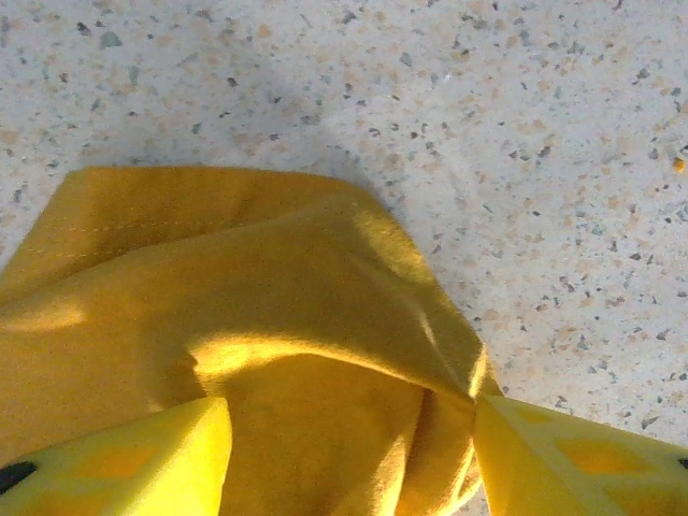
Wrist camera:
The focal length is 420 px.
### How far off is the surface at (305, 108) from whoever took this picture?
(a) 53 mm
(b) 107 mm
(b)

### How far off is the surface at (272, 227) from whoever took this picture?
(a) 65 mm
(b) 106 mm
(b)

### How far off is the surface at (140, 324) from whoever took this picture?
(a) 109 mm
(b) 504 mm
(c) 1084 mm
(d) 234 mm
(a)

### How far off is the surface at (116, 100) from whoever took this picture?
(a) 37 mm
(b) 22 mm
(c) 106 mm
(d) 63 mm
(c)

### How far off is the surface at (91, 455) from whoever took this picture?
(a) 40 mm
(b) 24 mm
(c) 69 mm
(c)

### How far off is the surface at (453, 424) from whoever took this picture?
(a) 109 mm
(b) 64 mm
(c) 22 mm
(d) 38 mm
(a)

